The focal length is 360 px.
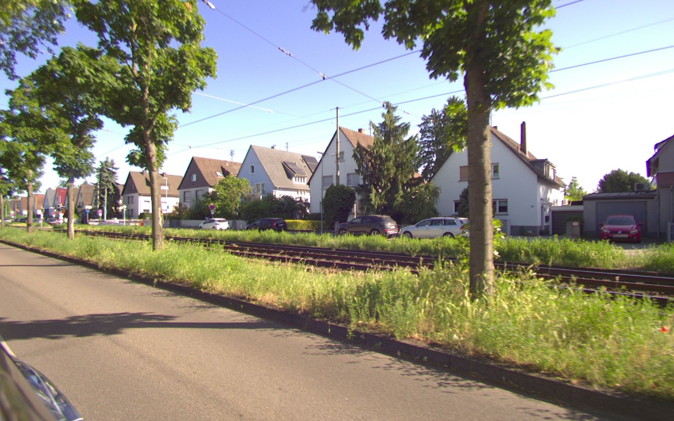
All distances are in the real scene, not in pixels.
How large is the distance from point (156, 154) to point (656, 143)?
31.5 meters

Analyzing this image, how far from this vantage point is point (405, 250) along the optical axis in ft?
46.4

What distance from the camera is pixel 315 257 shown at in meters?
13.9

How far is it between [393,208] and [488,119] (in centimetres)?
2278

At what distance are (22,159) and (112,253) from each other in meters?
18.5

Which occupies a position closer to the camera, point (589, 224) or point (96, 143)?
point (96, 143)

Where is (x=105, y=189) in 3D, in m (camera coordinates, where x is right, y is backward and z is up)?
(-48.82, -75.32, 4.23)

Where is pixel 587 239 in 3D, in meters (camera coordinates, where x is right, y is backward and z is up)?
(15.49, -22.47, -1.75)

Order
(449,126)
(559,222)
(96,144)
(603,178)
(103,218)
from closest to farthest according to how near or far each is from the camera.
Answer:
(449,126), (96,144), (559,222), (603,178), (103,218)

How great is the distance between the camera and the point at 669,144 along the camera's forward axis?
25274 millimetres

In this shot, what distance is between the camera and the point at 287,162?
52.6 meters

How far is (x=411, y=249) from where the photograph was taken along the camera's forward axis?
1416 cm

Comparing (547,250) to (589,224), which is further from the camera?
(589,224)

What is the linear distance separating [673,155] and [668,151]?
35cm

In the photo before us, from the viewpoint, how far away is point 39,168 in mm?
26608

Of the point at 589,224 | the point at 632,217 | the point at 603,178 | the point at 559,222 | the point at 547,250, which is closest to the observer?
the point at 547,250

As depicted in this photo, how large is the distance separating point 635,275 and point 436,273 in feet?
16.3

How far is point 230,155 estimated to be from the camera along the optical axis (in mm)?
64245

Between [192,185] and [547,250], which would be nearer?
[547,250]

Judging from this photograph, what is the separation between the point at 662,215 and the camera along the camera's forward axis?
2127 cm

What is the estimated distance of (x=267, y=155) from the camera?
50.5 meters

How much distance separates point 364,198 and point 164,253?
21.1 meters

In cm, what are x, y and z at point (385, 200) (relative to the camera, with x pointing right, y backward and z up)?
(393, -2892, 83)
